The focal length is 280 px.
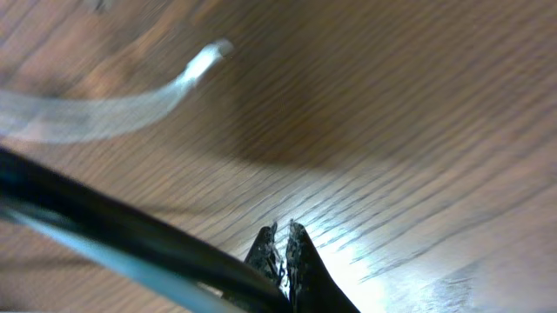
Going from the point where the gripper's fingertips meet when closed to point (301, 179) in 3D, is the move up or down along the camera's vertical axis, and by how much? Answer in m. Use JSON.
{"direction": "up", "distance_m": 0.022}

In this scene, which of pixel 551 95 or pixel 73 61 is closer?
pixel 551 95

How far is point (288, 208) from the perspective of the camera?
150mm

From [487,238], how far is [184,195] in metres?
0.158

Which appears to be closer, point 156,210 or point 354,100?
point 354,100

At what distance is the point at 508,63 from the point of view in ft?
0.418

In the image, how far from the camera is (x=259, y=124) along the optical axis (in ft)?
0.481

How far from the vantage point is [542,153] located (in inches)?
5.11

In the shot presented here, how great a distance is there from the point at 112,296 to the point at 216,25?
17.1 centimetres

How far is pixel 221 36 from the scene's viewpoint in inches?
5.67

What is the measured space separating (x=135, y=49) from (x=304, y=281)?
0.148m

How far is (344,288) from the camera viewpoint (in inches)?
5.94

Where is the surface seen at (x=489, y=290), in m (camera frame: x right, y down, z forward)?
(0.107, 0.068, 0.140)

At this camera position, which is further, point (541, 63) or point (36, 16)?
point (36, 16)

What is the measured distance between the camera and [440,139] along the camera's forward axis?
0.135 metres

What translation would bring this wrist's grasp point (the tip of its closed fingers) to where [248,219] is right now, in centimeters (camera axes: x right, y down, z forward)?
(-1.5, 0.0, 5.9)

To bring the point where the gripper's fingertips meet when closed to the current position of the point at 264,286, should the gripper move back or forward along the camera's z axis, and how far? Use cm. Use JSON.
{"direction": "back", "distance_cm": 3.4}

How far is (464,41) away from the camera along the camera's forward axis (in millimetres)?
129

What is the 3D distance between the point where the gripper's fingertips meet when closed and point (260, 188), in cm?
5.9

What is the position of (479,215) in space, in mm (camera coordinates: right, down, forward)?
(99, 29, 137)

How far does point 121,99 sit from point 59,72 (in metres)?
0.041

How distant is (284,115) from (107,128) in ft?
0.331

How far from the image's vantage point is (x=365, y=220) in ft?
0.475

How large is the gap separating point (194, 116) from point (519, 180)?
0.163 metres

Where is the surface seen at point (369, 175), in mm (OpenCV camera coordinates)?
(47, 10, 142)
